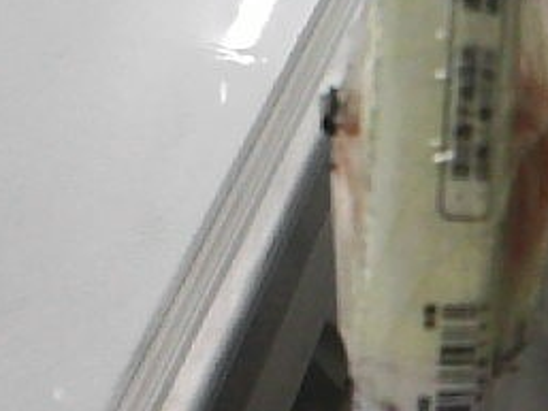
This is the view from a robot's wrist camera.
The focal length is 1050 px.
Input: The spot at x=248, y=90 and the spot at x=43, y=258: distance in cm? Leave out the unit.
Output: 7.1
Input: Work out how far the spot at x=135, y=405 is from the camera's viewpoint. (Unit: cm) Leave out the unit.
Output: 22.9
Input: I want to know how far the spot at x=248, y=90 is from the camera. (Unit: cm) Leave out the unit.
Output: 27.7
